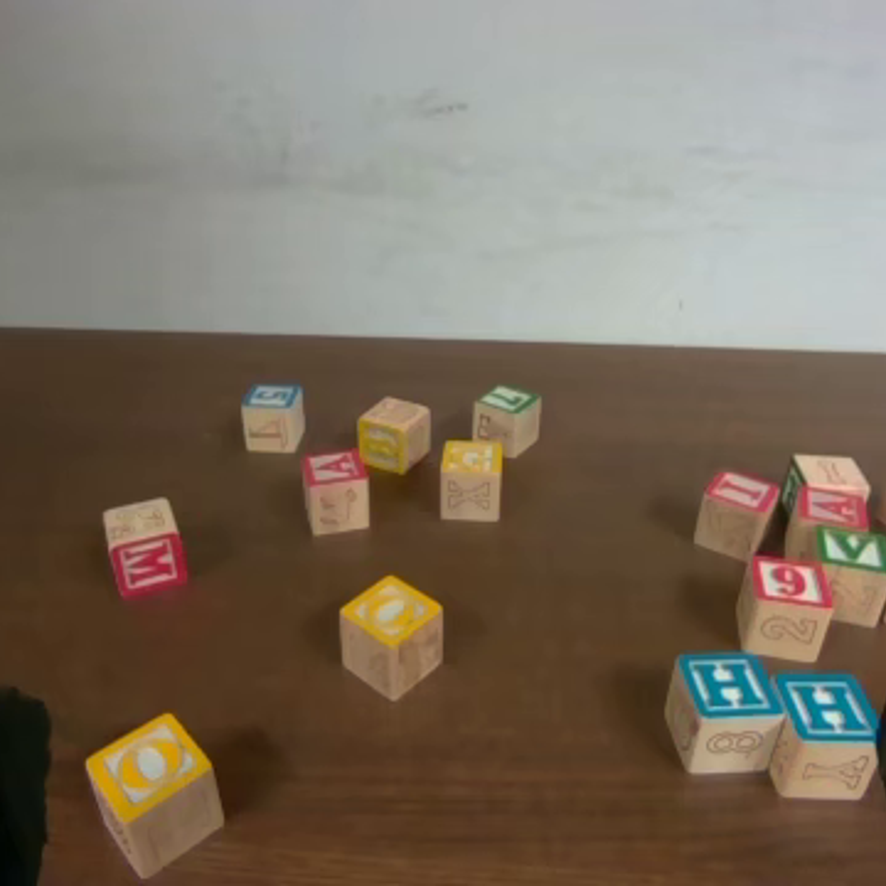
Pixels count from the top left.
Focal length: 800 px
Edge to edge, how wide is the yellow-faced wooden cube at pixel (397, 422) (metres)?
The yellow-faced wooden cube at pixel (397, 422): about 0.043 m.

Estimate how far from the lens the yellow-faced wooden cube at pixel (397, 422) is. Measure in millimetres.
That's 453 mm.

